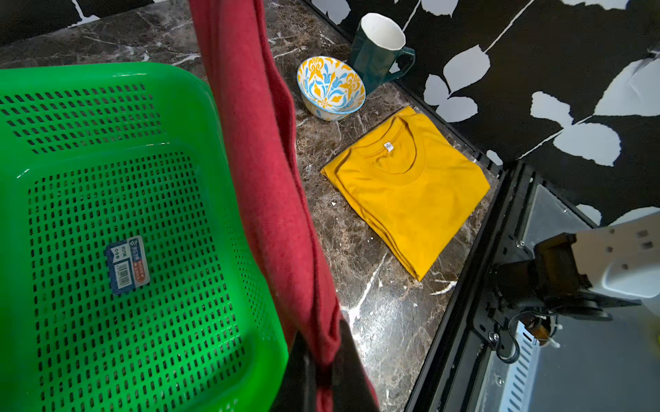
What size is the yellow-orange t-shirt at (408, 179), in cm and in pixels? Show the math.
Actual size ≈ 22.8 cm
Opposite edges: (368, 133), (455, 233)
Size in pixels = sqrt((455 - 368)^2 + (233 - 133)^2) = 133 px
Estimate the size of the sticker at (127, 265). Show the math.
Actual size ≈ 5.4 cm
Opposite edges: (122, 241), (132, 289)
Size in pixels = sqrt((132 - 122)^2 + (289 - 241)^2) = 49 px
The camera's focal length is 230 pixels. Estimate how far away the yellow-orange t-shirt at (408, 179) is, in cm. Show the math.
Distance from the camera = focal length * actual size / size in pixels = 230 * 22.8 / 133 = 39.4 cm
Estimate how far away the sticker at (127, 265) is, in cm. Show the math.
Distance from the camera = focal length * actual size / size in pixels = 230 * 5.4 / 49 = 25.3 cm
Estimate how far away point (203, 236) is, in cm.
29.6
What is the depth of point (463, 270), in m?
0.39
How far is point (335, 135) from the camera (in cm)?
42.8
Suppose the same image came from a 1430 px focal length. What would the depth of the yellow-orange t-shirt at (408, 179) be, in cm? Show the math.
Distance from the camera = focal length * actual size / size in pixels = 1430 * 22.8 / 133 = 245.1 cm
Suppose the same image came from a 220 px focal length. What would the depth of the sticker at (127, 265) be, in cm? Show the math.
Distance from the camera = focal length * actual size / size in pixels = 220 * 5.4 / 49 = 24.2 cm
